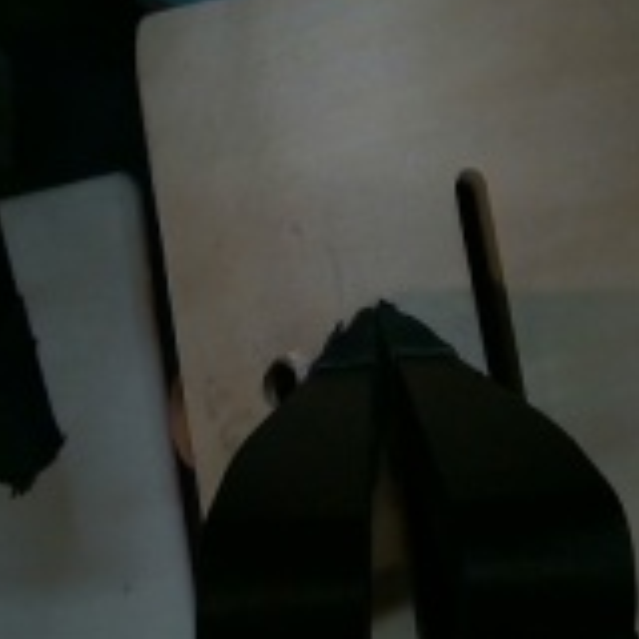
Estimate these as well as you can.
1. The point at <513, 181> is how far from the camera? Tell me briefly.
144 mm, roughly.
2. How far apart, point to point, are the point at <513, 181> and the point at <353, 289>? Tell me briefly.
roughly 42 mm
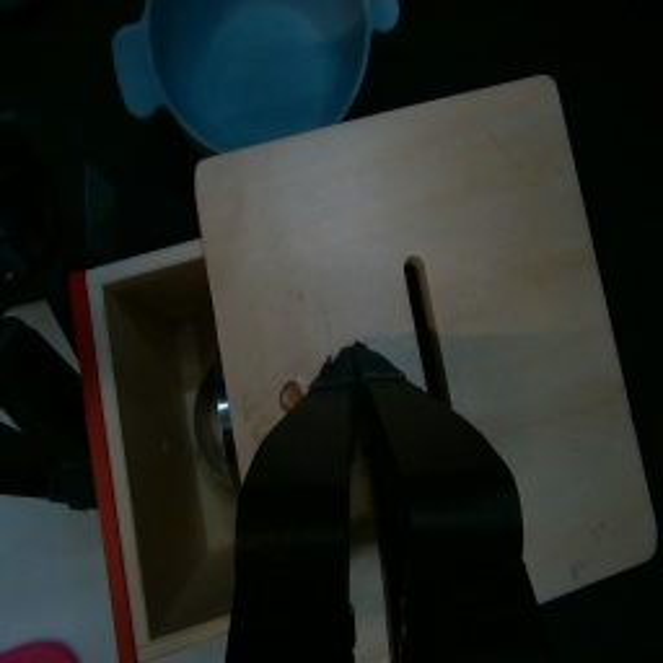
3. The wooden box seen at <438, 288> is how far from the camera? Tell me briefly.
143 mm, roughly.
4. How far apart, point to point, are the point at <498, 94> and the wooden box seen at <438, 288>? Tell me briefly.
roughly 59 mm
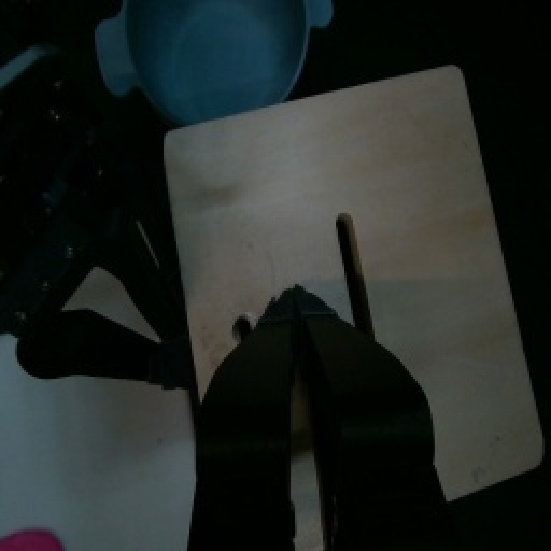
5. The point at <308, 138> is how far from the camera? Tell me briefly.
143 mm, roughly.
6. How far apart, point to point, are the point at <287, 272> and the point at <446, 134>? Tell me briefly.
roughly 86 mm
